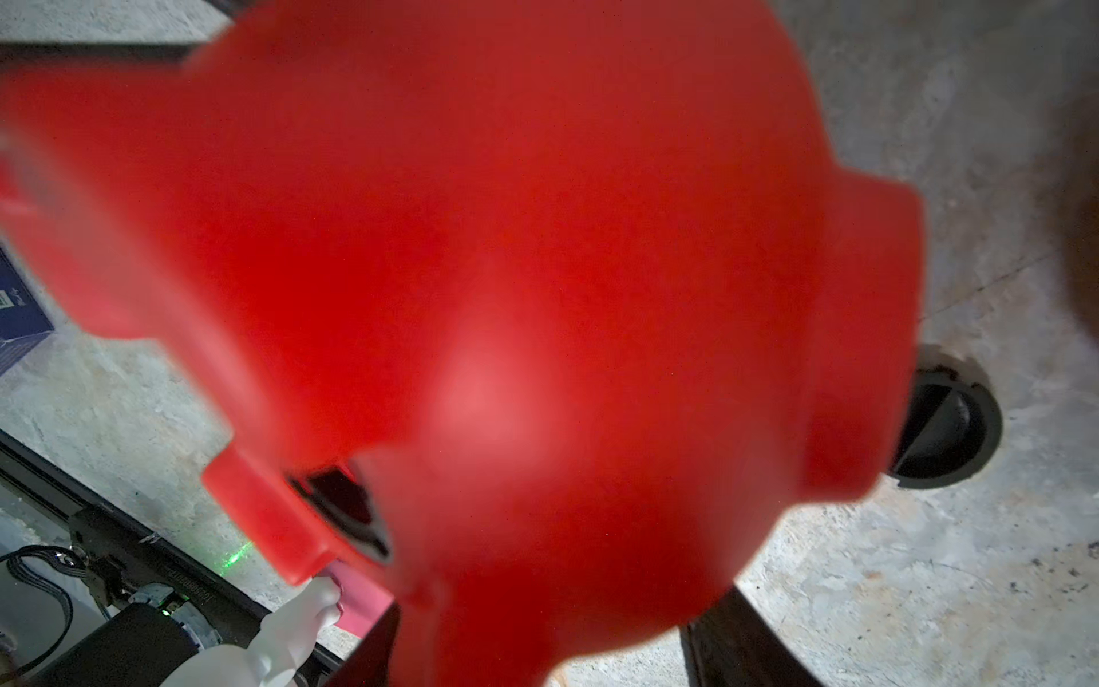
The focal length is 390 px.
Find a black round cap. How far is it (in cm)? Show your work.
Location: (945, 427)
Endpoints: (934, 487), (965, 380)
Apparent size = √((965 − 934)² + (487 − 380)²) = 111 px
Real size ≈ 3.1 cm
Depth = focal length × real size / apparent size = 390 × 3.1 / 111 = 10.9 cm
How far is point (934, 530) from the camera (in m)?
0.13
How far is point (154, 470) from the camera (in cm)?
23.5
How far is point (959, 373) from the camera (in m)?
0.11
